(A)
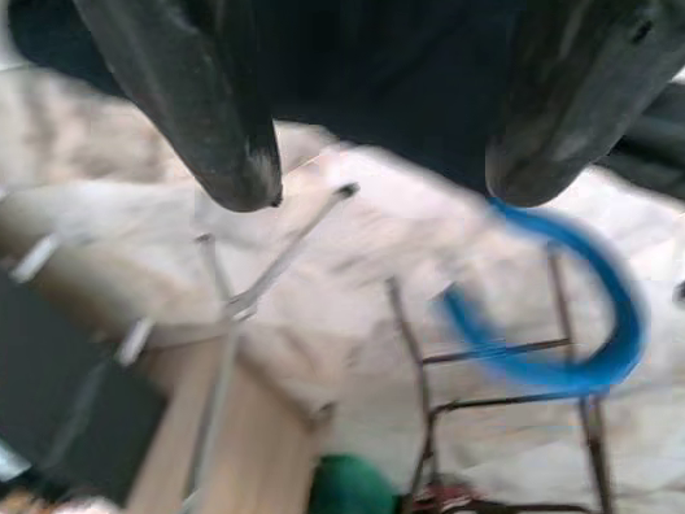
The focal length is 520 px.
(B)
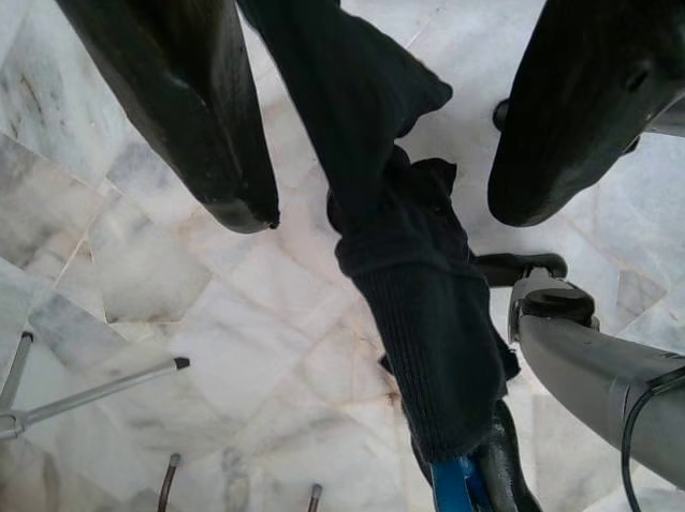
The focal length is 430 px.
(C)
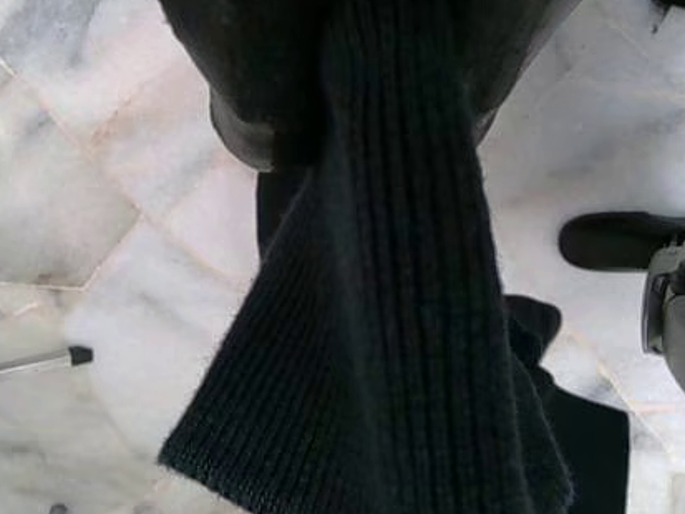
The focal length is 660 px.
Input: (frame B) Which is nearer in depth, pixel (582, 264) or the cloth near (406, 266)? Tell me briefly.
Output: The nearer one is the cloth near (406, 266).
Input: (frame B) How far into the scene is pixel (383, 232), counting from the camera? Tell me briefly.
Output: Maybe 3.5 inches.
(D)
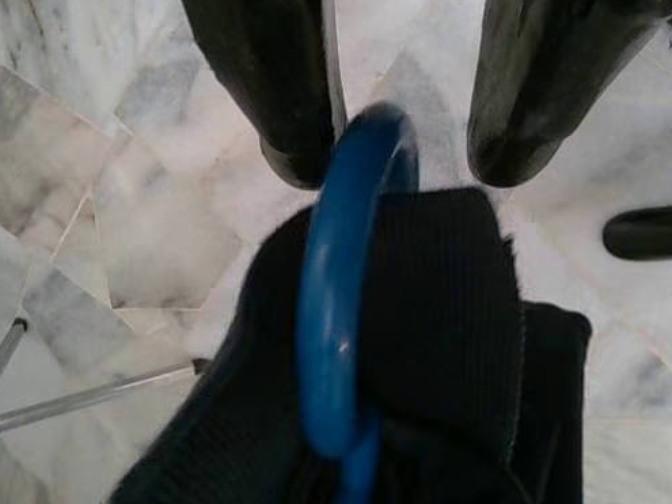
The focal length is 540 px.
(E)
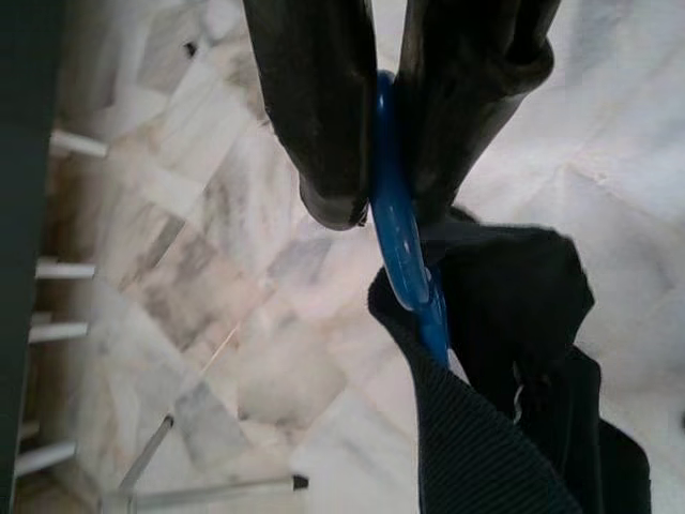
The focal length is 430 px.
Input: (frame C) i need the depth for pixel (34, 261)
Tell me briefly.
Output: About 34.4 inches from the camera.
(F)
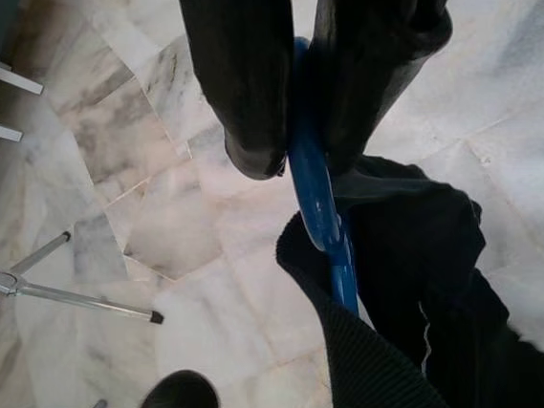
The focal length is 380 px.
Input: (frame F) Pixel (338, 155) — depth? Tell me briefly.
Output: I'd estimate 3.2 inches.
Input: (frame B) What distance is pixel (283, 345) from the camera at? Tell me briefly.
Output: Roughly 35.6 inches.
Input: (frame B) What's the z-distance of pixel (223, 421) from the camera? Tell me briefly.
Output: The depth is 38.8 inches.
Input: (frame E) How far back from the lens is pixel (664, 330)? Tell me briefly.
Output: 22.8 inches.
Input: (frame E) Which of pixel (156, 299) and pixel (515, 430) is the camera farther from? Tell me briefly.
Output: Looks like pixel (156, 299).
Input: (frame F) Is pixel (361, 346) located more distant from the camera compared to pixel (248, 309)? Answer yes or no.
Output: no
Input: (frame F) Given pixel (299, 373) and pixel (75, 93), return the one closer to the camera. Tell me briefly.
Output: It's pixel (299, 373).
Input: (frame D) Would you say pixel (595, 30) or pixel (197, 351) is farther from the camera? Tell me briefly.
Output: Pixel (197, 351) is the farther one.
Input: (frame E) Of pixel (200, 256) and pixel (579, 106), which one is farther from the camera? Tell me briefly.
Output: That's pixel (200, 256).
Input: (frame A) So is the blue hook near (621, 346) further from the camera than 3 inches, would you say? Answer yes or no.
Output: yes
